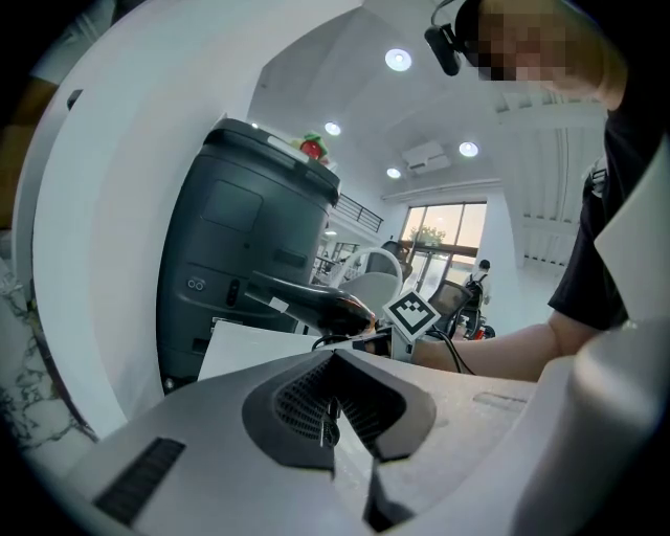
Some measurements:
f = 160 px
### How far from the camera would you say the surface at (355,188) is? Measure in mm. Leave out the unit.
6065

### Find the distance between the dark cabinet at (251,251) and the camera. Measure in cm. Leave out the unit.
46

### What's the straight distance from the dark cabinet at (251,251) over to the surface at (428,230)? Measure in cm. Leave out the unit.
643

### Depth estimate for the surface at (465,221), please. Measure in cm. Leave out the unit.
423

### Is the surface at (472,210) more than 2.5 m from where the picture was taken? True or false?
True

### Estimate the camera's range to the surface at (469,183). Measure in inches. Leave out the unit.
143

